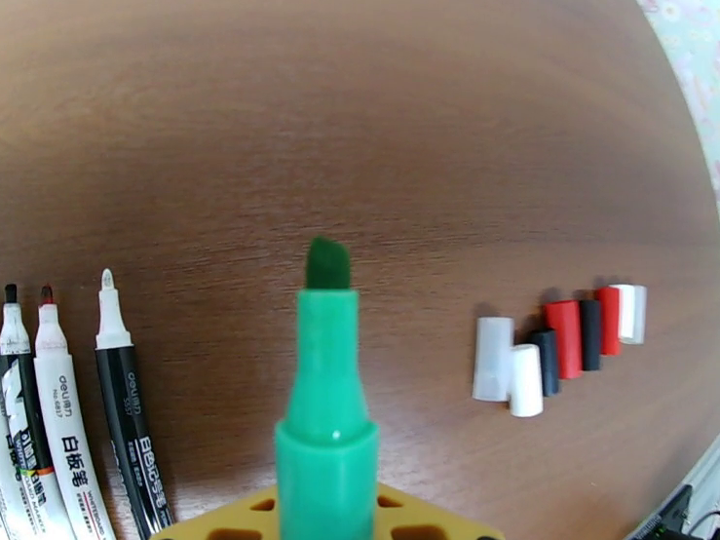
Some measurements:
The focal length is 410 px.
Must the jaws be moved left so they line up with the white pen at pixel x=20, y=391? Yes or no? yes
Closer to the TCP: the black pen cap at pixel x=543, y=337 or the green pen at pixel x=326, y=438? the green pen
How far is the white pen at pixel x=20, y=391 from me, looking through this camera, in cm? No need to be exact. 11 cm
